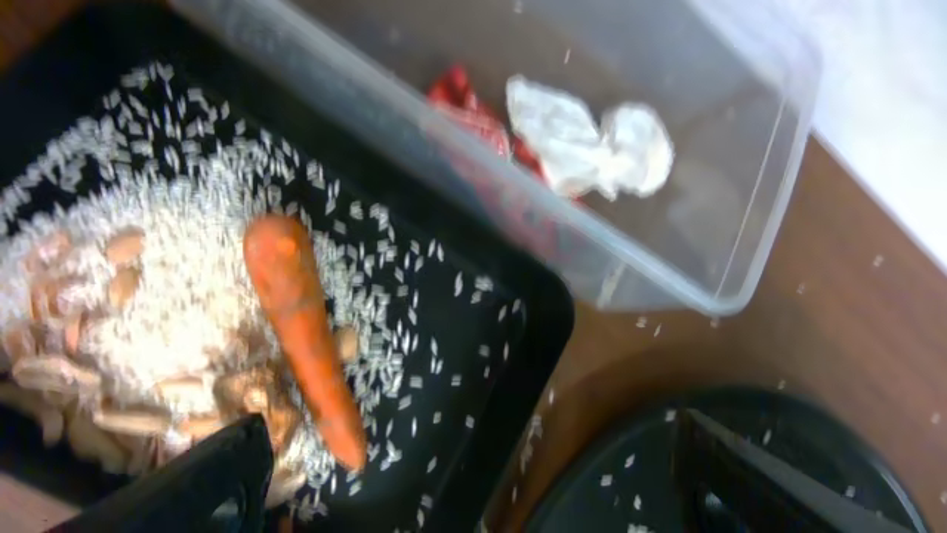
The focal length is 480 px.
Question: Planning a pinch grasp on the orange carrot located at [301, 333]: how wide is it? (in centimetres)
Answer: My estimate is 2.4 cm.

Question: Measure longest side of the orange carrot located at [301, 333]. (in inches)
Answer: Probably 4.8 in.

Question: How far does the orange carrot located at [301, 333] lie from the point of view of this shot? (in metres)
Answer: Maybe 0.222 m.

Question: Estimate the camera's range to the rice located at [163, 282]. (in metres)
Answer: 0.226 m or so.

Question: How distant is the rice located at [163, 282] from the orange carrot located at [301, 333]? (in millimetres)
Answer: About 72 mm.

